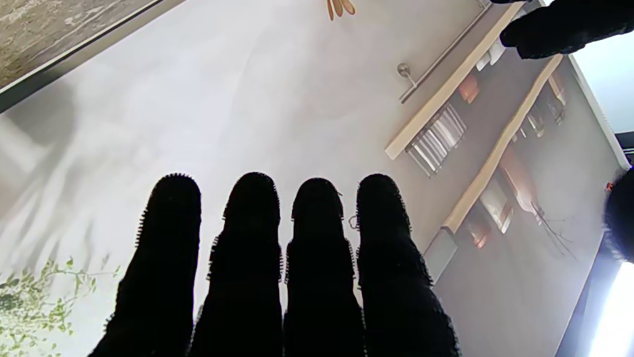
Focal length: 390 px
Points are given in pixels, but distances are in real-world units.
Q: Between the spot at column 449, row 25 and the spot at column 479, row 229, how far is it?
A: 0.432 metres
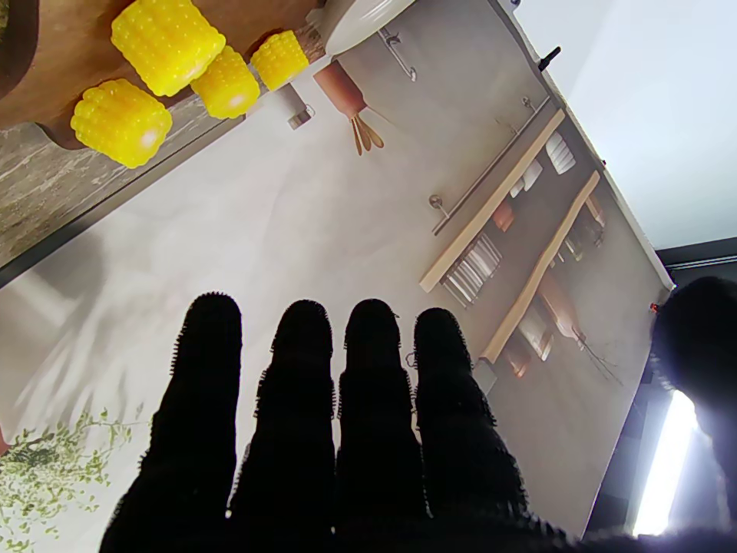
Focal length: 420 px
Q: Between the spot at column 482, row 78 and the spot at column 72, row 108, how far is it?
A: 0.862 metres
